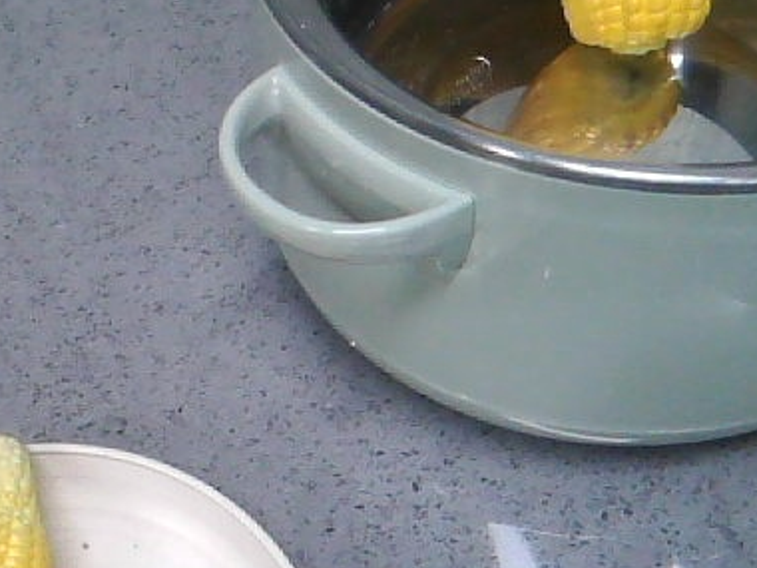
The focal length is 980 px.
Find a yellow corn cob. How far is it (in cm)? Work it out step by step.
Position in the image: (626, 18)
Edges: (568, 18), (704, 18)
Apparent size = 704 − 568 = 136 px
Real size ≈ 4.4 cm
Depth = focal length × real size ÷ apparent size = 980 × 4.4 ÷ 136 = 31.7 cm
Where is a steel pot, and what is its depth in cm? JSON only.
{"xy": [688, 297], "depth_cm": 24.9}
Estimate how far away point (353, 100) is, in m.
0.252
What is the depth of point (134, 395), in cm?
35.2
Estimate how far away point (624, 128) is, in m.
0.369
